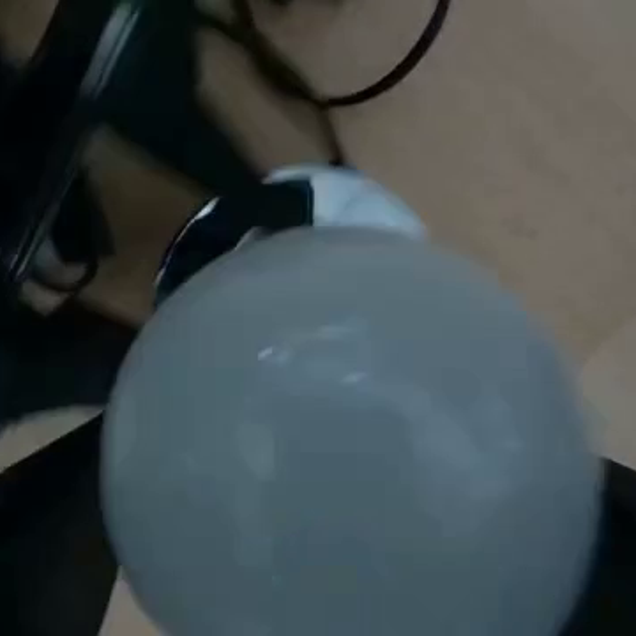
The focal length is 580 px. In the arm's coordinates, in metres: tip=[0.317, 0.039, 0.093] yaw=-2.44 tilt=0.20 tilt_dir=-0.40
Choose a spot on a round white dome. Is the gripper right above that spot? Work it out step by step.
Round white dome: pixel (350, 440)
Where the gripper would land: (302, 418)
Gap right in the image ≈ 0.004 m
Gap up in the image ≈ 0.012 m, after correcting for the viewing angle (in raw pixels, the point is below the landing spot)
Image right, in the arm's axes = (cos(yaw), sin(yaw)) = (cos(-2.44), sin(-2.44)) = (-0.764, -0.645)
Image up, in the arm's axes = (-sin(yaw), cos(yaw)) = (0.645, -0.764)
Move = gap right × image right + gap up × image up = 0.004 × (-0.764, -0.645) + 0.012 × (0.645, -0.764) = (0.005, -0.012) m
New position = tip + move = (0.317, 0.039) + (0.005, -0.012) = (0.322, 0.027) m
Distance to move = √(0.005² + (-0.012)²) = 0.013 m
Lined up (within 0.02 m)? 0.013 < 0.02, so yes
